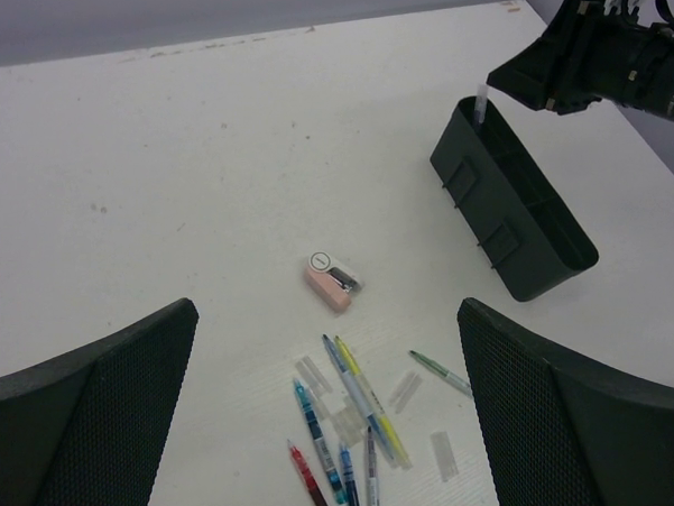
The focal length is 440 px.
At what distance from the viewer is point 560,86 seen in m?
0.387

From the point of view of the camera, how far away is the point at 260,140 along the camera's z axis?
1.849 feet

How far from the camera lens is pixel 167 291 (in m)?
0.455

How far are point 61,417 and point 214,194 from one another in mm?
457

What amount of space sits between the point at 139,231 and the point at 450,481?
1.350 feet

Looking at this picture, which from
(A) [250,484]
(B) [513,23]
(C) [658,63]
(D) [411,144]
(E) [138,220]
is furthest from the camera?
(B) [513,23]

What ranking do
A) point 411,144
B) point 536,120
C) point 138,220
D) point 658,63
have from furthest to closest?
1. point 536,120
2. point 411,144
3. point 138,220
4. point 658,63

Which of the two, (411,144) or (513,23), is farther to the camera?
(513,23)

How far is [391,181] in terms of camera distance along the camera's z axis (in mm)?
571

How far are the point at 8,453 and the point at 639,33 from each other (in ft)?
1.465

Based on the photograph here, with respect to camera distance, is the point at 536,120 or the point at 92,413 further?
the point at 536,120

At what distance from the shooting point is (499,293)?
20.53 inches

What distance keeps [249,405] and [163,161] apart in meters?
0.303

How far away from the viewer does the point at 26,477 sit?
0.071 metres

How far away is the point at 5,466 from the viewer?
0.067 m

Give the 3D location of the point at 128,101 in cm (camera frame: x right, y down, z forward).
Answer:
(-26.4, -19.1, 55.5)

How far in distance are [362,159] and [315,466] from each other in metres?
0.369

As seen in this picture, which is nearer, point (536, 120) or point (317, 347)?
point (317, 347)

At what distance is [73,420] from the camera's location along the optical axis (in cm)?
8.3

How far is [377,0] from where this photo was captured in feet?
2.432

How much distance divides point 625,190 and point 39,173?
778 millimetres

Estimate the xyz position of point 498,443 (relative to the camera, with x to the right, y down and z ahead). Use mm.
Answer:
(42, 50, 112)

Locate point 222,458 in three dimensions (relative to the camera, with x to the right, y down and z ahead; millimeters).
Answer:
(-103, 186, 394)
